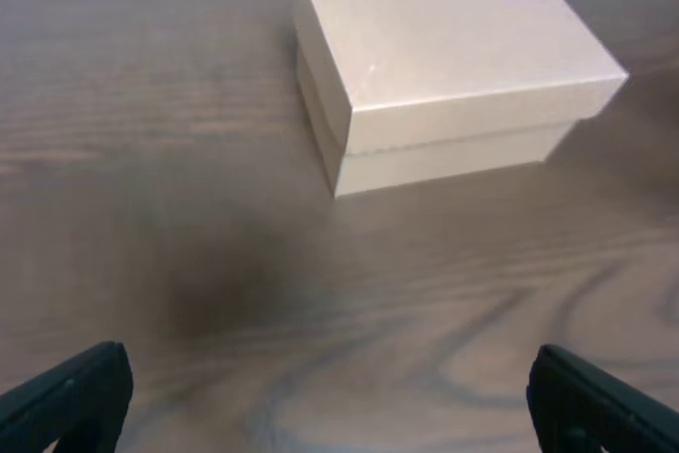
How far in front of the tool tip does the box near (455, 67) sit along the tool axis, ignoring sideways offset? In cm, please. Answer: 21.2 cm
lateral delta fingertips to the box near (455, 67)
In cm, please. Answer: right by 8.0 cm
